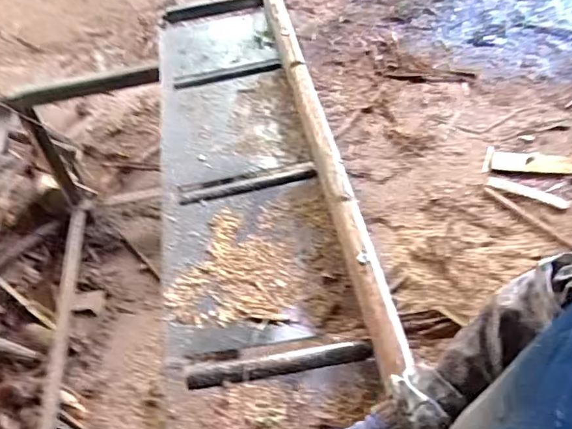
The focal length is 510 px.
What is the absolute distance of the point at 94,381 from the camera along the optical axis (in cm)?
168.5

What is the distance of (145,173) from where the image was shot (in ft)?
7.668

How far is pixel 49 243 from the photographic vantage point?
6.885 ft

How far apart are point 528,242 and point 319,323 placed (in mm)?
1262

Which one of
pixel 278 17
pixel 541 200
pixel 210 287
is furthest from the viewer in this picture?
pixel 541 200

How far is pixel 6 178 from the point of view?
2.182 m

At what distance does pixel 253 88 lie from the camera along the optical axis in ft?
4.443

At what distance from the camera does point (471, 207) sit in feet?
6.548

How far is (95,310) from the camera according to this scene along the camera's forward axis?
1.893m

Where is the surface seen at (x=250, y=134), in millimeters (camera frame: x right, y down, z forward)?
(-87, -191, 1227)

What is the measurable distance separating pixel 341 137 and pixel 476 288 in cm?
98.1

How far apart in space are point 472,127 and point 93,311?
1778 millimetres

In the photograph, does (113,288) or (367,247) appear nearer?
(367,247)

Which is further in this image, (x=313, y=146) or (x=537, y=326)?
(x=313, y=146)

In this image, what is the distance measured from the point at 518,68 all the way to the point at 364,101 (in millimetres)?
715

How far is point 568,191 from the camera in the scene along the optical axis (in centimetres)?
196.3

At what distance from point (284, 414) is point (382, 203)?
4.727ft

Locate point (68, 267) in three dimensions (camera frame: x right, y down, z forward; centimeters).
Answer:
(-87.5, 21.2, 198.1)

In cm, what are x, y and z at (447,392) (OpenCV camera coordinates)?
(15.5, 17.2, 48.7)

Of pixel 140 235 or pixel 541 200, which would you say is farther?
pixel 140 235

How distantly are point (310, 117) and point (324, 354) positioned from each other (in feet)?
1.771

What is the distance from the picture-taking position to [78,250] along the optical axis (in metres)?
2.044

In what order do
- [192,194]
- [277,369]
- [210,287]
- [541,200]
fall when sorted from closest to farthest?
[277,369] < [210,287] < [192,194] < [541,200]
